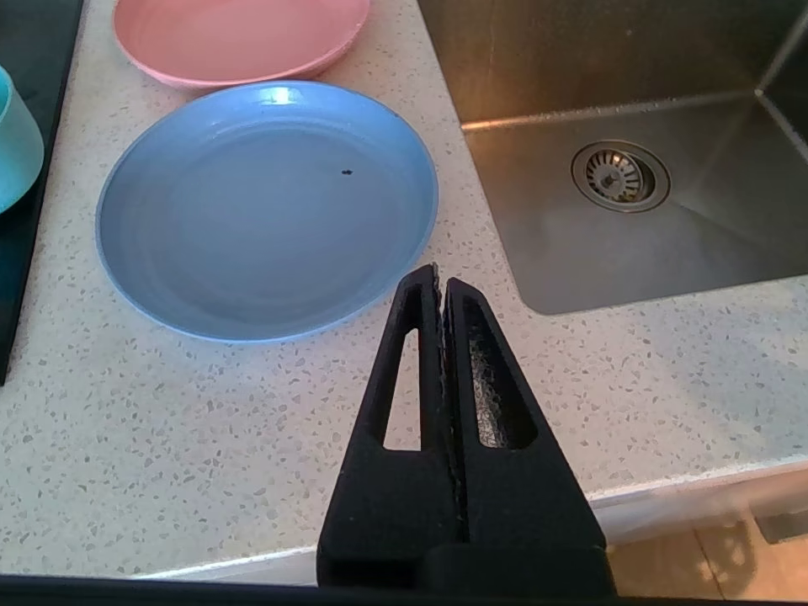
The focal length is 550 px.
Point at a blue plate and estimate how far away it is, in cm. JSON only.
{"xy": [267, 211], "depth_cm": 35.0}
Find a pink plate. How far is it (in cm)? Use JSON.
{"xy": [199, 43], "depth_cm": 43.7}
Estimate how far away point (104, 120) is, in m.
0.40
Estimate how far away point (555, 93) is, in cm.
68.3
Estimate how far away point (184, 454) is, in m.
0.28
